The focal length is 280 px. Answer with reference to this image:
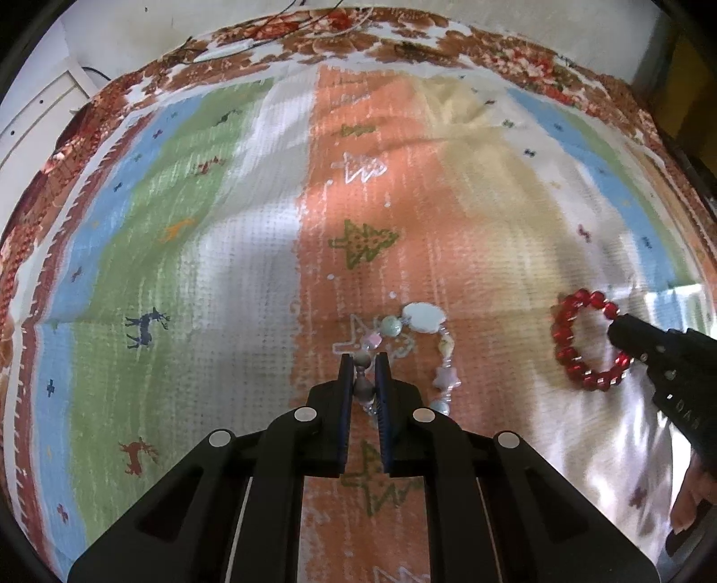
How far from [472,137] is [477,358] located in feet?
0.740

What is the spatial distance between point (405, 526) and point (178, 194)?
0.933ft

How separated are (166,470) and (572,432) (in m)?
0.231

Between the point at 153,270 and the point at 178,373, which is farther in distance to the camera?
the point at 153,270

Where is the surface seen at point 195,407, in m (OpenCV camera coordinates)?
(-0.088, 0.059, 0.117)

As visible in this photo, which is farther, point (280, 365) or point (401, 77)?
point (401, 77)

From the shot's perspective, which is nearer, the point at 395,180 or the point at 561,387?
the point at 561,387

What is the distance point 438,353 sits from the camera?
13.8 centimetres

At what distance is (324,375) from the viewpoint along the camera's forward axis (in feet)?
0.432

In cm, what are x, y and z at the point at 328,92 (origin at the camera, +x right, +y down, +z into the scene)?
(-4.2, -24.5, 26.3)

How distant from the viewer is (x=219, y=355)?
0.132 meters

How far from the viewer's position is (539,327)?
5.67 inches

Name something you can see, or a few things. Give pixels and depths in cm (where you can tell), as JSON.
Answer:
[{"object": "red bracelet", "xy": [564, 336]}, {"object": "pastel bead bracelet", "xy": [422, 319]}, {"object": "striped patterned cloth", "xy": [223, 269], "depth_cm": 15.4}]

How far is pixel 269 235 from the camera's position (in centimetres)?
16.6

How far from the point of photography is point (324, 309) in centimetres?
14.8

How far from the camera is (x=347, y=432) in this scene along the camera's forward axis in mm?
77

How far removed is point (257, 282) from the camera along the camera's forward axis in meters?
0.153

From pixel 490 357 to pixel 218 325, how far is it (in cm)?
15.2
